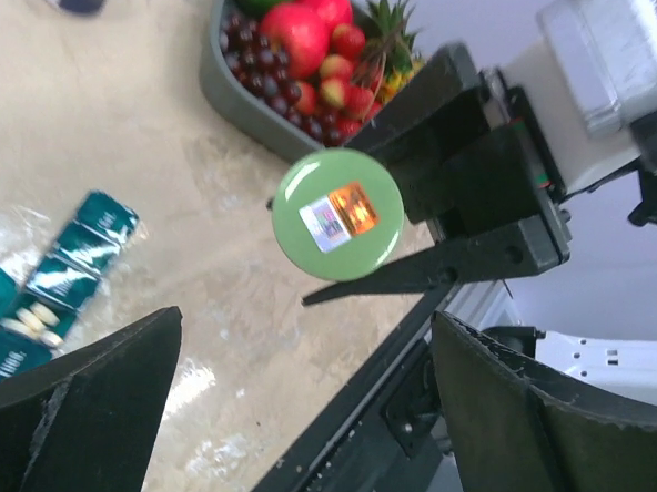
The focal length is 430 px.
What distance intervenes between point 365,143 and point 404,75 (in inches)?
15.44

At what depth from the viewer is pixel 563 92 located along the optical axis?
0.529ft

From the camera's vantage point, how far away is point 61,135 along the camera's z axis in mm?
335

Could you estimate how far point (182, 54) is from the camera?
1.418 feet

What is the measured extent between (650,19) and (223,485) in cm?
38.8

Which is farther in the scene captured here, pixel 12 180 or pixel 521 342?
pixel 521 342

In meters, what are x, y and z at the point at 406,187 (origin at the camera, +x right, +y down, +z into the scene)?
(0.045, -0.034, 0.249)

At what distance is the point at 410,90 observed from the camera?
0.617 feet

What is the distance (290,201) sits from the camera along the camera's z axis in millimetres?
162

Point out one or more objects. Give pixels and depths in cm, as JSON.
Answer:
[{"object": "strip", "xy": [59, 275], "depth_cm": 28.8}]

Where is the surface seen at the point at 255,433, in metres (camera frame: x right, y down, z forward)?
(-0.064, 0.166, 0.380)

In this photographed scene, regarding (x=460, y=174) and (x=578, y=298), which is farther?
(x=578, y=298)

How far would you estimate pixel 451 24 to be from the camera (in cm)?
63.8

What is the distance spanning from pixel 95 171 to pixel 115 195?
0.95 inches

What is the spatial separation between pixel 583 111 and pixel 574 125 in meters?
0.040

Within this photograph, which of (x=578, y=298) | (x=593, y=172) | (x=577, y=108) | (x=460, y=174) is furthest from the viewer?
(x=578, y=298)

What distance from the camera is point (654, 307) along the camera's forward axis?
636 millimetres

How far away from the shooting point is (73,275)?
0.294 m
